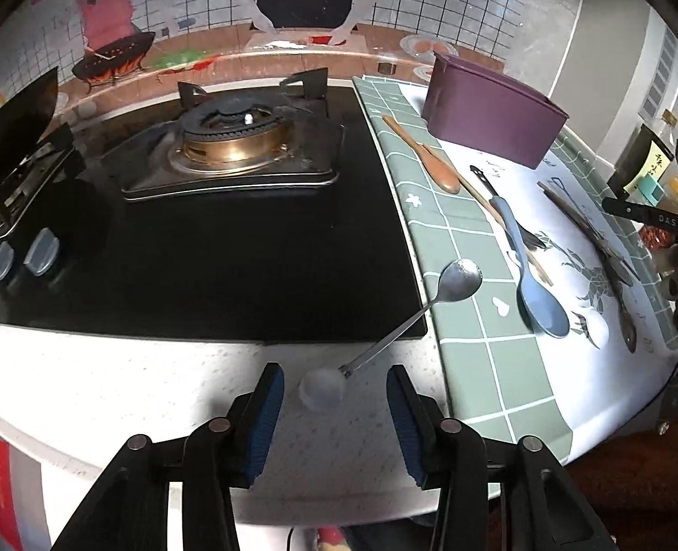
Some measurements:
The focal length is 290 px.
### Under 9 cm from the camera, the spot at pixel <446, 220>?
No

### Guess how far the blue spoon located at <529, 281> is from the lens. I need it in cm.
It's 19 cm away.

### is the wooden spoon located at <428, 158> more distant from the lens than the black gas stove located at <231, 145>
Yes

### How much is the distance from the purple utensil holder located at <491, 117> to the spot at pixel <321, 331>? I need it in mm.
Around 326 mm.

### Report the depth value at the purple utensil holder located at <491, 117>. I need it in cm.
Close to 28 cm.

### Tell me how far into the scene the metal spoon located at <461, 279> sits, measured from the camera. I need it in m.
It's 0.17 m away.

